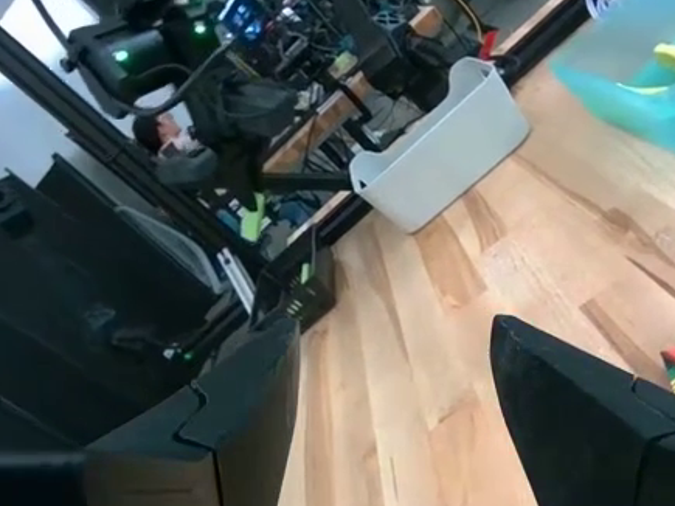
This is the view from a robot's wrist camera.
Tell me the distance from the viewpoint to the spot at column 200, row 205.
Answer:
Around 0.731 meters
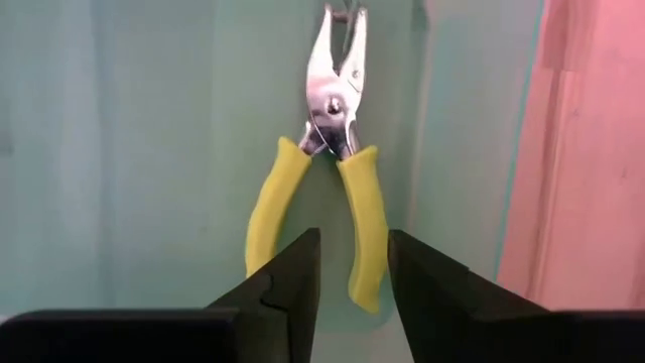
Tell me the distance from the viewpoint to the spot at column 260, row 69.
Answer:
Around 0.145 meters
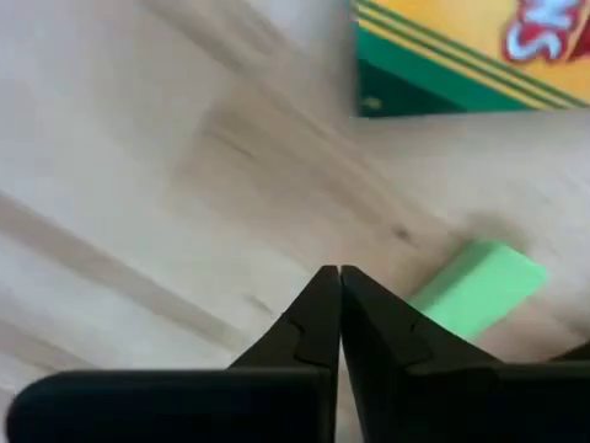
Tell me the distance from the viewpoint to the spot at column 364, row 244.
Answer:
Around 0.128 meters
